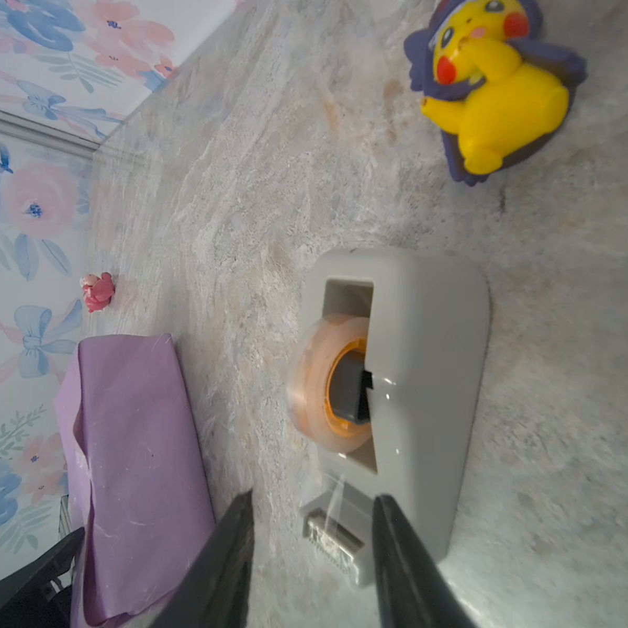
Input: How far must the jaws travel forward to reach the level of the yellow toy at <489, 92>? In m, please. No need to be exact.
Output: 0.06 meters more.
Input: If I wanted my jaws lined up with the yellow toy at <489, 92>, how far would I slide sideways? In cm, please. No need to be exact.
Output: Maybe 6 centimeters right.
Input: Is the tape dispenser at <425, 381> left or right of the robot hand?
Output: right
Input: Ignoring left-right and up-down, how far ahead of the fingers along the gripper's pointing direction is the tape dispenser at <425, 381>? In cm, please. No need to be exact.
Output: 3 centimeters from the fingertips.
